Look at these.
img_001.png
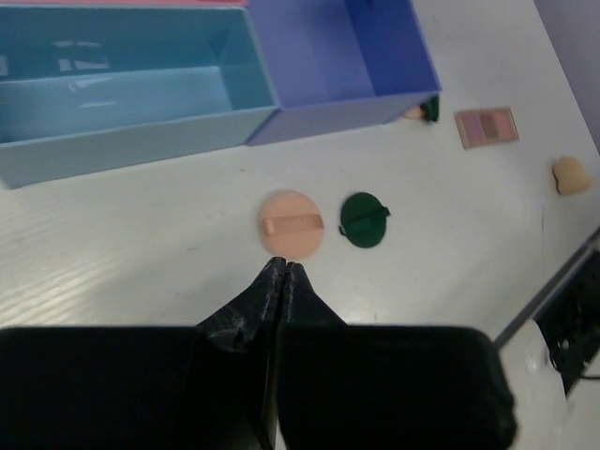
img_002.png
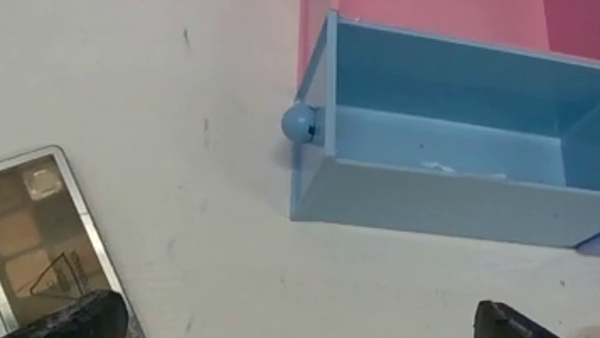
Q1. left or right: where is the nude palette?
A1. left

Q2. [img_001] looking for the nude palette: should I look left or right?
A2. right

